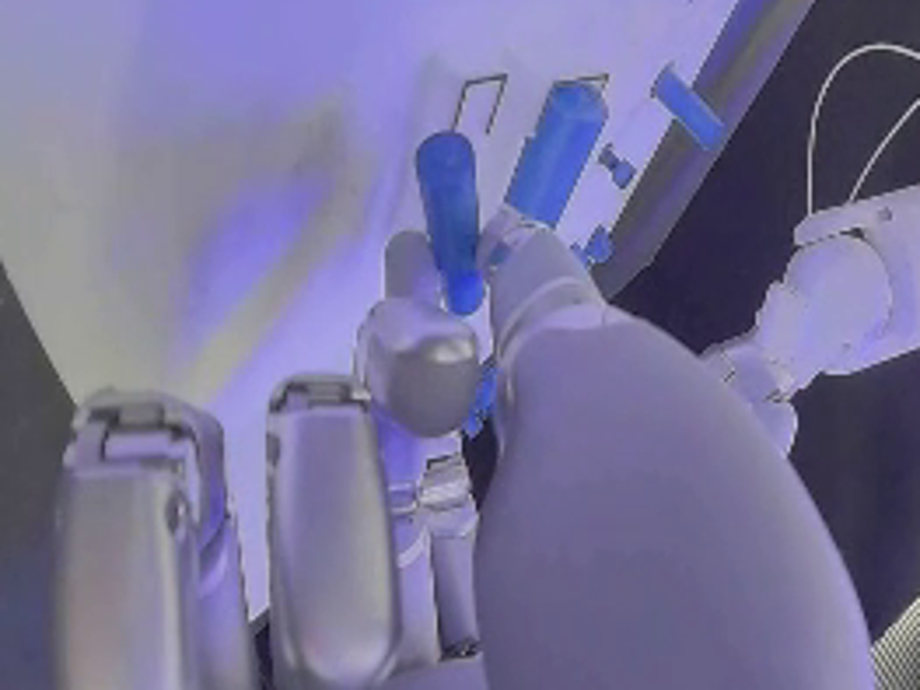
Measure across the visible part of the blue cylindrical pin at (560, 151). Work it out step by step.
True span ≈ 2.1 cm
Opposite edges: (528, 136), (585, 163)
Span in pixels = √((585 − 528)² + (163 − 136)²) = 63 px
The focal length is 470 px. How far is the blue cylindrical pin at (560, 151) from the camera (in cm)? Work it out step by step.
Distance = focal length × true span ÷ span in pixels = 470 × 2.1 ÷ 63 = 15.7 cm
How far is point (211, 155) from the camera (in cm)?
8.5
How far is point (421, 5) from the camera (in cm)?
10.2
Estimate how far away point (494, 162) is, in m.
0.176
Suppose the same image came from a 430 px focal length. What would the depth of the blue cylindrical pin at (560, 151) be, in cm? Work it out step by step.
Distance = focal length × true span ÷ span in pixels = 430 × 2.1 ÷ 63 = 14.3 cm
